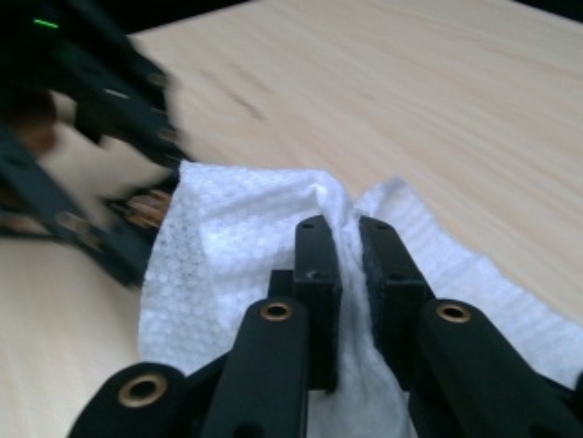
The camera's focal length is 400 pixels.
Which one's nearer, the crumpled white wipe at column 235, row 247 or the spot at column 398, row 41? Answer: The crumpled white wipe at column 235, row 247.
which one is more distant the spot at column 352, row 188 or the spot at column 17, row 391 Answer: The spot at column 352, row 188.
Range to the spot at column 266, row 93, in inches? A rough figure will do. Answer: 12 in.
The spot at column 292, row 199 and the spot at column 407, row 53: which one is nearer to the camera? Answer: The spot at column 292, row 199.
